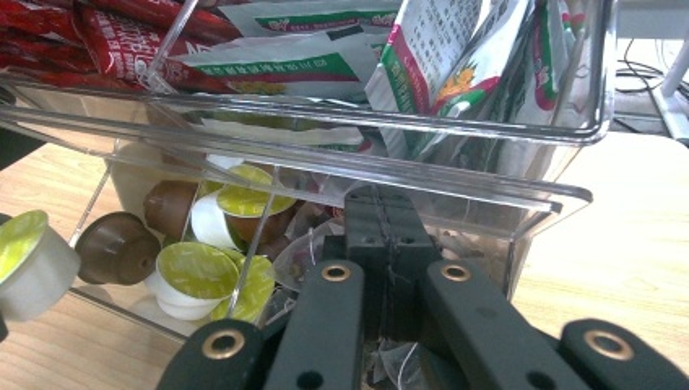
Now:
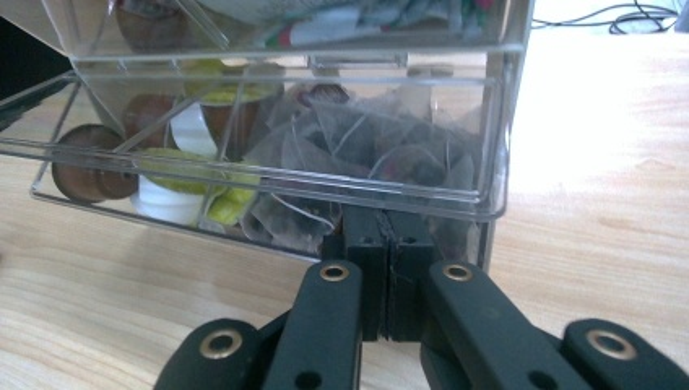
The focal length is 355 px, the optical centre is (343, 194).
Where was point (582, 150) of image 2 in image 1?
[575, 258]
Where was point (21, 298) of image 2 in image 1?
[24, 368]
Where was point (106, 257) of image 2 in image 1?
[113, 328]
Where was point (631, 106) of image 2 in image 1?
[620, 215]
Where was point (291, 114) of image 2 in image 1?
[309, 227]
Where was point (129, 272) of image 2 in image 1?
[136, 348]
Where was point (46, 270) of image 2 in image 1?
[51, 337]
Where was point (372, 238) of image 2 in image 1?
on the gripper
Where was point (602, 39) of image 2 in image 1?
hidden
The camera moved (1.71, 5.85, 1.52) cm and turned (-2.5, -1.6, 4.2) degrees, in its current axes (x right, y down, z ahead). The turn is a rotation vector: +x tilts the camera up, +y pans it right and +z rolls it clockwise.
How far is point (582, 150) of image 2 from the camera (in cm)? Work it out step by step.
In image 1: (575, 258)
Lens distortion: small
Without the rotation = (575, 258) rotated by (2.5, 1.6, -4.2) degrees = (592, 226)
Shift in y = 226 - 150 = 76 px
Pixels from centre = 226 - 194 = 32 px
Depth = (focal length × move down - pixels from centre × move ahead) / shift = (355 × 5.85 - 32 × 1.52) / 76 = (2076.75 - 48.64) / 76 = 2028.11 / 76 = 26.7 cm
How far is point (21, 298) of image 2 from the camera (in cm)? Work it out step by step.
In image 1: (24, 368)
Lens distortion: small
Without the rotation = (24, 368) rotated by (2.5, 1.6, -4.2) degrees = (60, 367)
Shift in y = 367 - 298 = 69 px
Pixels from centre = 367 - 194 = 173 px
Depth = (focal length × move down - pixels from centre × move ahead) / shift = (355 × 5.85 - 173 × 1.52) / 69 = (2076.75 - 262.96) / 69 = 1813.79 / 69 = 26.3 cm
